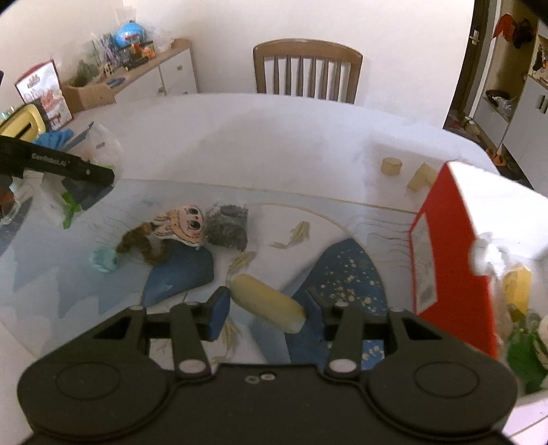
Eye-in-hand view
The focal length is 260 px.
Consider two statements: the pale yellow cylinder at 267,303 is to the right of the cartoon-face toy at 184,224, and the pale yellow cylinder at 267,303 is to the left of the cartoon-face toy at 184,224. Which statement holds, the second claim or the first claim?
the first claim
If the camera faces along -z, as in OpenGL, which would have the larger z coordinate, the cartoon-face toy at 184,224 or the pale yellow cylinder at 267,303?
the pale yellow cylinder
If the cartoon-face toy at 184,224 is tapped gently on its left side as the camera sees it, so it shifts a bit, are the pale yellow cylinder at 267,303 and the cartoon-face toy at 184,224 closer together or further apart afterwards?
closer together
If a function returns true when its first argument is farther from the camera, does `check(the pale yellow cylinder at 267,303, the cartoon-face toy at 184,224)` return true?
no
